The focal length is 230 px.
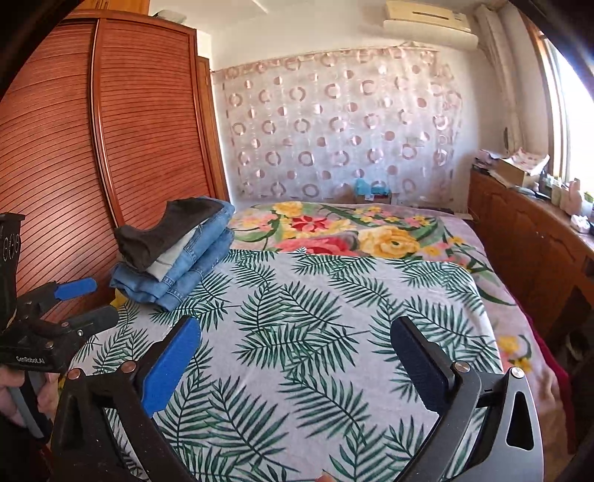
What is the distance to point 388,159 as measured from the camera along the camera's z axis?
179.5cm

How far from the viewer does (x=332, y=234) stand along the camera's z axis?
1161 mm

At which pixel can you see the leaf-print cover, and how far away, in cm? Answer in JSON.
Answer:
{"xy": [316, 334], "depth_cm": 32.5}

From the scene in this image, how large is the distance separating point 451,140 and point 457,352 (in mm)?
1973

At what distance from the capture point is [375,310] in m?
0.357

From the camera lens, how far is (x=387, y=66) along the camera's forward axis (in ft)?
4.416

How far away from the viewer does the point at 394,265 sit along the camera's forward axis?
18.37 inches

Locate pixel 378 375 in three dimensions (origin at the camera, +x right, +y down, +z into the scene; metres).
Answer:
(0.099, 0.147, 0.246)

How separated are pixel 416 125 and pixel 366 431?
2.062 m

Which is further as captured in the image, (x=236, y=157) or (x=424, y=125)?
(x=236, y=157)

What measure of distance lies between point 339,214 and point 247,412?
127.6cm

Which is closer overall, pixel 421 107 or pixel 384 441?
pixel 384 441

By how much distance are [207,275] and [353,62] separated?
1987 mm

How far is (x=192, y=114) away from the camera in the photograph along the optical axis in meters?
1.055

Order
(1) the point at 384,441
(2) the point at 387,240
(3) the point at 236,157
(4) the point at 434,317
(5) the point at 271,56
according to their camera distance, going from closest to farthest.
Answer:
(1) the point at 384,441
(4) the point at 434,317
(2) the point at 387,240
(5) the point at 271,56
(3) the point at 236,157

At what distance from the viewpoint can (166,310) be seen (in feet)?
1.249

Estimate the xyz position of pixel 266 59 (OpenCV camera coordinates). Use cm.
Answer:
(-27.8, -176.1, 155.6)

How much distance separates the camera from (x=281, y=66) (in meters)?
1.576
